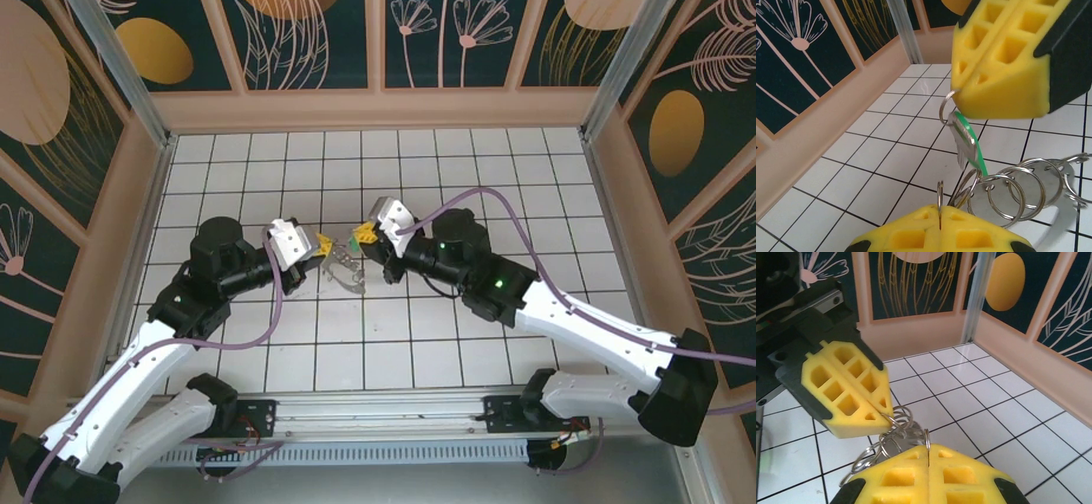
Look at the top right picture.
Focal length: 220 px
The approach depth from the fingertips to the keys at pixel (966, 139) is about 0.02 m.
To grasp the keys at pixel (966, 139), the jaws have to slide right.
